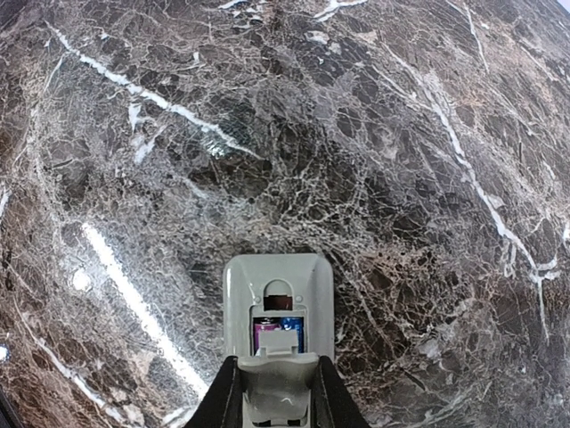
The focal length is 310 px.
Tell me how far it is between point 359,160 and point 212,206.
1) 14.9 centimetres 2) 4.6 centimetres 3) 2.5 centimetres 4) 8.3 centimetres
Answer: 4
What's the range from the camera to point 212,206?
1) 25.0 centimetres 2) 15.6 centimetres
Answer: 2
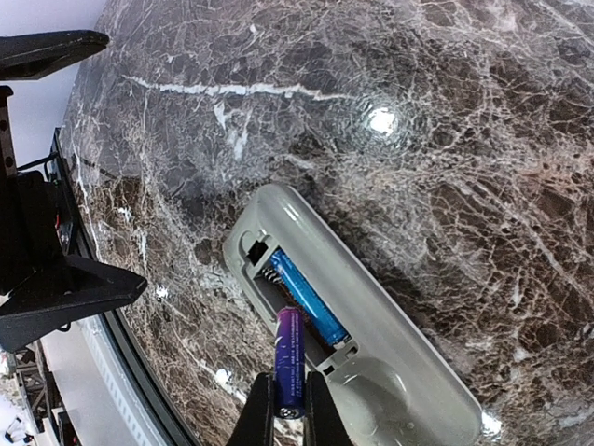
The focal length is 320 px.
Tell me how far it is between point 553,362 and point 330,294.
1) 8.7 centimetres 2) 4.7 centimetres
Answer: 1
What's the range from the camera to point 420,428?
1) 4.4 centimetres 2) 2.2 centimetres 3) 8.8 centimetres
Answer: 3
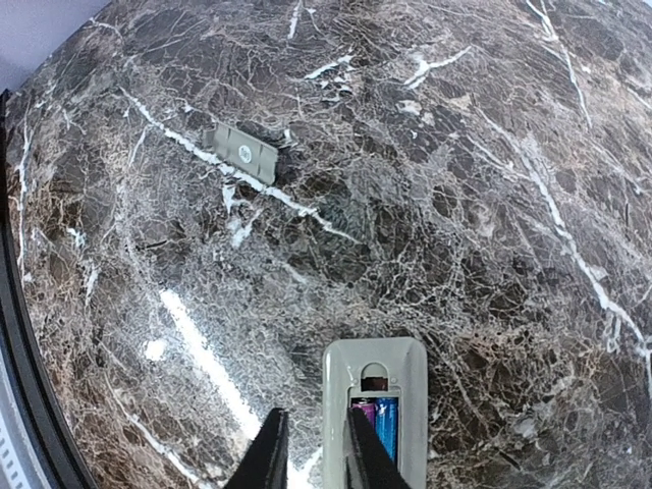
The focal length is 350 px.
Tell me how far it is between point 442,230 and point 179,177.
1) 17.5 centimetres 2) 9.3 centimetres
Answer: 1
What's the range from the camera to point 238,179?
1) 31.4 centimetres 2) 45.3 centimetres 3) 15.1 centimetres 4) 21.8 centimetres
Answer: 4
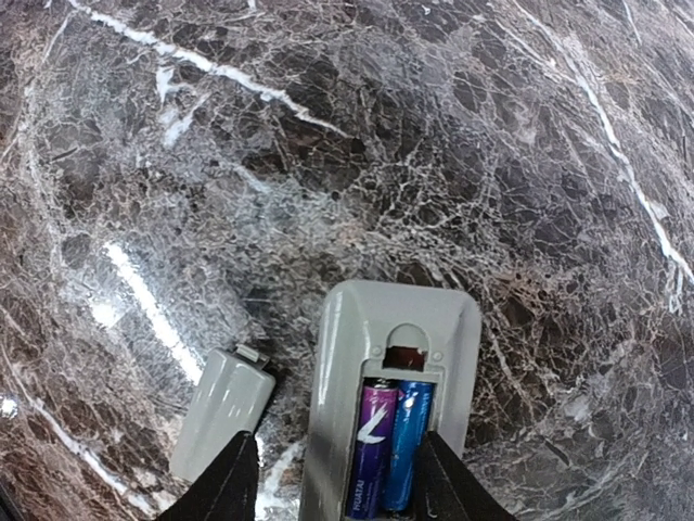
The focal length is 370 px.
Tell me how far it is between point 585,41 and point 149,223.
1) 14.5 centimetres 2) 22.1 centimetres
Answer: 2
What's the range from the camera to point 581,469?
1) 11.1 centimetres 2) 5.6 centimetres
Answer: 1
